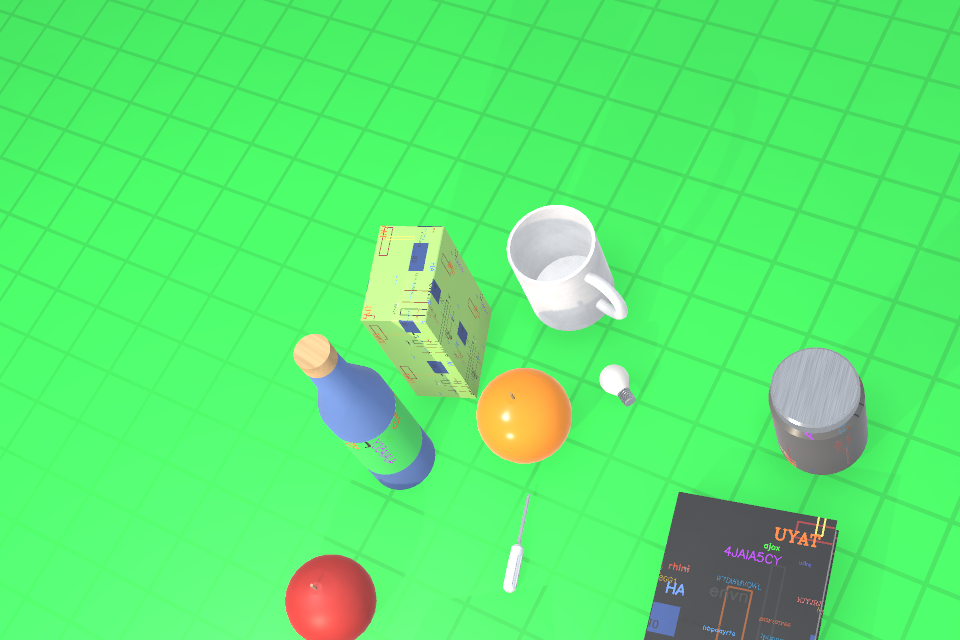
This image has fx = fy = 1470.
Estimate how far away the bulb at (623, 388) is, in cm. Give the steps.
True size ≈ 3.9 cm
Endpoints: (604, 369), (635, 400)
Apparent size = sqrt((635 - 604)^2 + (400 - 369)^2) = 44 px
Depth = focal length * true size / apparent size = 1470 * 3.9 / 44 = 130.3 cm
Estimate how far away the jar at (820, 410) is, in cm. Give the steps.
True size ≈ 7.1 cm
Endpoints: (772, 415), (865, 406)
Apparent size = sqrt((865 - 772)^2 + (415 - 406)^2) = 93 px
Depth = focal length * true size / apparent size = 1470 * 7.1 / 93 = 112.2 cm
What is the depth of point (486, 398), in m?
1.254
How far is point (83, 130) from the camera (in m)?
1.606
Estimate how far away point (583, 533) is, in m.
1.251
